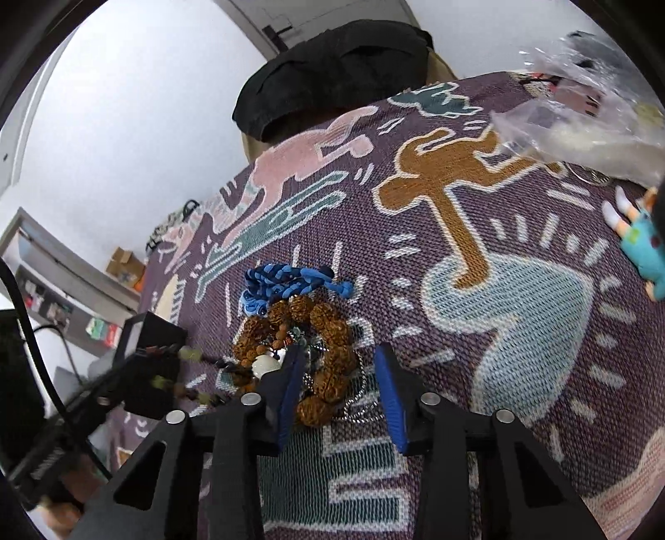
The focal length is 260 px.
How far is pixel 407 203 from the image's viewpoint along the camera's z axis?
196 mm

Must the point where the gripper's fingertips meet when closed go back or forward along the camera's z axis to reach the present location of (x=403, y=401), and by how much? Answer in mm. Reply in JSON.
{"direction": "back", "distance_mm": 50}

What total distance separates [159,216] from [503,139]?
2.238 meters

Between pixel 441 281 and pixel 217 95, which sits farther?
pixel 217 95

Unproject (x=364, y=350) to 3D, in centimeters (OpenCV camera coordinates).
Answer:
(1.7, 4.0, 15.4)

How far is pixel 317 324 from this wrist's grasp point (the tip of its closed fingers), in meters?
0.040

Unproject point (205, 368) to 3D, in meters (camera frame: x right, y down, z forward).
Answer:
(-0.130, 0.082, 0.221)

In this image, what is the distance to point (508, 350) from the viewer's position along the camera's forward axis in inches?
4.35

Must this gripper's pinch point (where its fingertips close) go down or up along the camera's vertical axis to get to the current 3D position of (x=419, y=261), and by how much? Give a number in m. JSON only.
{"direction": "up", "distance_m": 0.053}

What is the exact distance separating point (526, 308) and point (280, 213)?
0.855 ft

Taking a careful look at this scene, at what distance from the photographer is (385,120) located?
28.2cm

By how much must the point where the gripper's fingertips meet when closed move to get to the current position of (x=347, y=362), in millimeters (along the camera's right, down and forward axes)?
(5, 8, 15)

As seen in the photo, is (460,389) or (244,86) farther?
(244,86)

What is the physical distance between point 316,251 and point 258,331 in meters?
0.090

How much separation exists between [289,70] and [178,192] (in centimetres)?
159.4

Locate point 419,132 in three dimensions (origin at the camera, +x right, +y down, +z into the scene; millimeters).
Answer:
(93, -171, 238)

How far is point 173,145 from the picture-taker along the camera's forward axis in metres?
1.261

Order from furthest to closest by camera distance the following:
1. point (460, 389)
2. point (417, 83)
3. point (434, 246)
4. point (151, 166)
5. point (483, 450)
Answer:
1. point (151, 166)
2. point (417, 83)
3. point (434, 246)
4. point (460, 389)
5. point (483, 450)

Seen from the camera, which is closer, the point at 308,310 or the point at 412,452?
the point at 412,452

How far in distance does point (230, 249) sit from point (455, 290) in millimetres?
270

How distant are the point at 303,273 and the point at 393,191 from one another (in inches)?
4.34

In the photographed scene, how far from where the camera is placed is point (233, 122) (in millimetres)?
1261

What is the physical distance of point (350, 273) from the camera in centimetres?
19.0

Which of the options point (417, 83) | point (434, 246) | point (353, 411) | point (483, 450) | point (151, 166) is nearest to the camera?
point (483, 450)

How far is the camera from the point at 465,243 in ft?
0.505

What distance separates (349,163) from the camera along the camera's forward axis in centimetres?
26.9

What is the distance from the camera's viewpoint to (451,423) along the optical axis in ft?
0.212
